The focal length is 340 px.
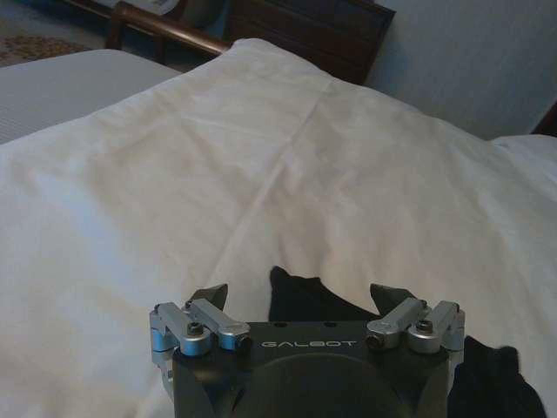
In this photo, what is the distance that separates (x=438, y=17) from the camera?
8.852ft

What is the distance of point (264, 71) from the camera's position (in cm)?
93.4

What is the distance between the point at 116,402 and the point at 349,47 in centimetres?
270.7

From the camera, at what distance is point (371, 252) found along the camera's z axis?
0.42m

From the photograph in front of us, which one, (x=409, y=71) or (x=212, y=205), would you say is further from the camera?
(x=409, y=71)

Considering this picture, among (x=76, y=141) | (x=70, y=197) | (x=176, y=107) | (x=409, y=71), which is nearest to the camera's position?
(x=70, y=197)

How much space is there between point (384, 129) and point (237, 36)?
2.18 m

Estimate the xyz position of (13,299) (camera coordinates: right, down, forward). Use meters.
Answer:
(-0.184, 0.059, 0.234)

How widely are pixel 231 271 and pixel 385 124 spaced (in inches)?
27.75

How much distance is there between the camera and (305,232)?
399 mm

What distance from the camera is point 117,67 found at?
1113mm

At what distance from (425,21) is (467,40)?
37.8 cm

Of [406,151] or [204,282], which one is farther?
[406,151]

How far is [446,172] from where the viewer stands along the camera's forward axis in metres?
0.73

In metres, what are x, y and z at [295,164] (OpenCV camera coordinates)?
(0.022, -0.074, 0.519)

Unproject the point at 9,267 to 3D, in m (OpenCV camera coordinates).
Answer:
(-0.202, 0.040, 0.252)

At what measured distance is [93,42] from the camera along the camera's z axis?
2.55 m

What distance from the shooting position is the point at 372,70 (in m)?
2.98

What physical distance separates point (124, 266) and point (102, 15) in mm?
2906

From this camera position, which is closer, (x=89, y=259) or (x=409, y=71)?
(x=89, y=259)

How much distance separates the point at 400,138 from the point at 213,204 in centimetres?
59.0

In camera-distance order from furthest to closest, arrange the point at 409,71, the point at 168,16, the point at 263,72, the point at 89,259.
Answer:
the point at 409,71 → the point at 168,16 → the point at 263,72 → the point at 89,259

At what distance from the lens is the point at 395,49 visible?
2.87 m
